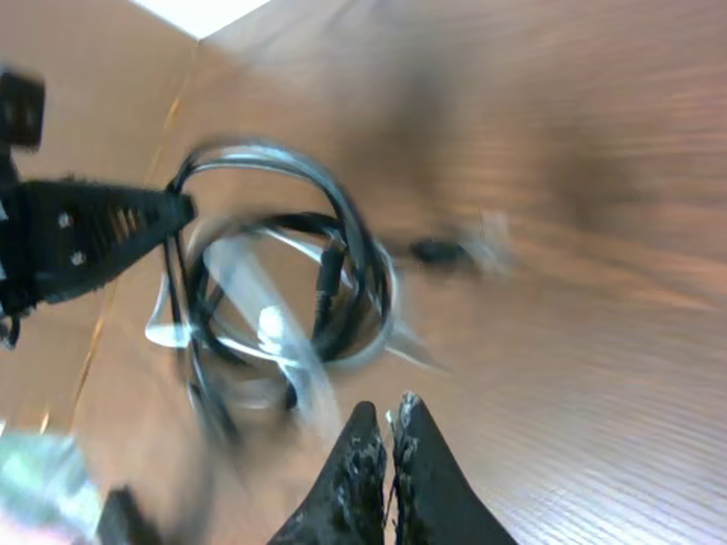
Range to the spot at (64, 249) in centimeters? -> 25.7 cm
Is the spot at (73, 180) at a shallower depth than the spot at (250, 447)? (yes/no) -> yes
What depth would a depth sensor at the camera report for the spot at (271, 64) in centimeters? -> 67.9 cm
Check: the spot at (436, 479) nearer than 3 cm to camera? (yes/no) -> no
distance from camera to the spot at (112, 324) in centimeters? -> 91.7 cm
Could you estimate how far the spot at (147, 76) is from the camera in centimeters? -> 93.8 cm
